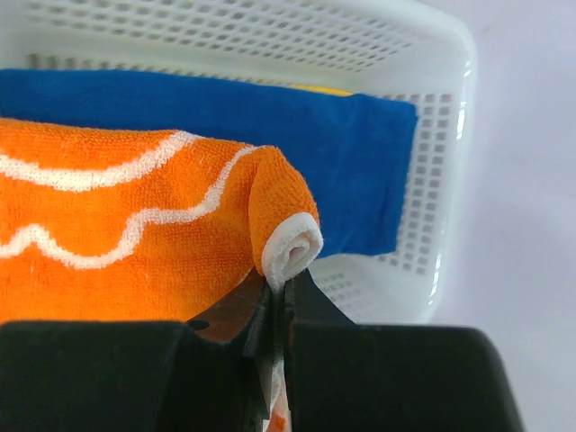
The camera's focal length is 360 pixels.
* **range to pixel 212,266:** 16.5 centimeters.
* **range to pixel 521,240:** 27.3 centimeters.
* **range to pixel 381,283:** 35.0 centimeters.
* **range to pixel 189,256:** 16.5 centimeters.
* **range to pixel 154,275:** 16.6 centimeters.
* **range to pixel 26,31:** 19.9 centimeters.
